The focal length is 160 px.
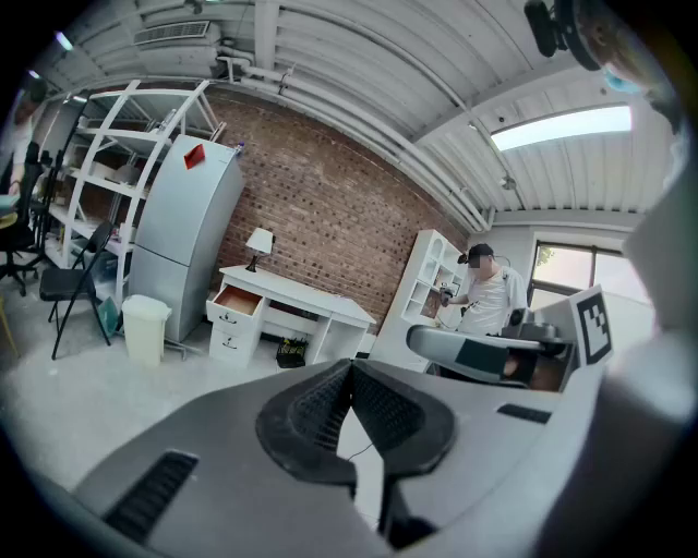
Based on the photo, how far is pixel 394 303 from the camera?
2192 millimetres

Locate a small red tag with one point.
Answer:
(194, 156)

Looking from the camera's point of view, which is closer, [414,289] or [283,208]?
[283,208]

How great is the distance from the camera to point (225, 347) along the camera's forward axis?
3.504 feet

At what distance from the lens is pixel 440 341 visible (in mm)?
111

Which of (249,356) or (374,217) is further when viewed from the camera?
(374,217)

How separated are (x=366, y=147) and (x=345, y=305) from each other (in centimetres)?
197.2

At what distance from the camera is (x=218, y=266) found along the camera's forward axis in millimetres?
1441

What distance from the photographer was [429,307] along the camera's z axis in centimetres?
255.9

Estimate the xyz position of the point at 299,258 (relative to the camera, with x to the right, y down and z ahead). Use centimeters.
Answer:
(-54.2, -19.8, 174.7)

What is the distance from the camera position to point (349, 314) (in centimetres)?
131.7

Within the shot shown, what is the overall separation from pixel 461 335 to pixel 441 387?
0.059m

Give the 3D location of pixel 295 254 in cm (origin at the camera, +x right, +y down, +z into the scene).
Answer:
(-58.4, -24.3, 172.1)

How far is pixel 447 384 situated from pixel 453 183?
254.0 cm

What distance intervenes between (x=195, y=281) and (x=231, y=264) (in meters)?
0.466

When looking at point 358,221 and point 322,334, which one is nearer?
point 322,334

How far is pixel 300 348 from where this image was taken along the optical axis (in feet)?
5.697

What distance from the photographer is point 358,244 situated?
6.465 ft
